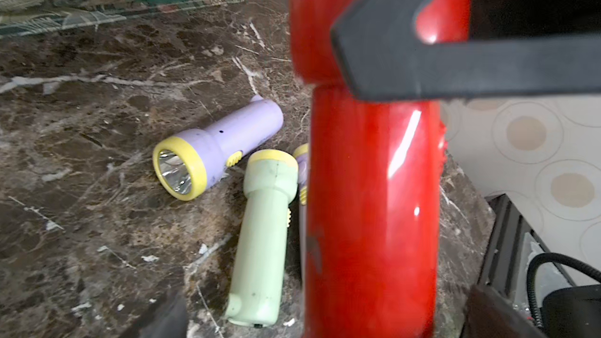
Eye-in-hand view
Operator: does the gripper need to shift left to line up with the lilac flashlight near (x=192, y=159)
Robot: yep
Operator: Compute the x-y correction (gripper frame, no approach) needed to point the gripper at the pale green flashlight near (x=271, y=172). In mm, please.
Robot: left 44 millimetres, down 61 millimetres
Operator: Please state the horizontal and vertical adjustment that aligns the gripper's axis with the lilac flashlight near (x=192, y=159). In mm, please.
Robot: left 94 millimetres, down 32 millimetres
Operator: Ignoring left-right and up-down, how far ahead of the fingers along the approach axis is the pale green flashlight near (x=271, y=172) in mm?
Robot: ~154 millimetres
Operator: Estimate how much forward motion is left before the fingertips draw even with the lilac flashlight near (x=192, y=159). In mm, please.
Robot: ~128 millimetres
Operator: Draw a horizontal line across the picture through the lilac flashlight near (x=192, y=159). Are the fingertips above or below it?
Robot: below
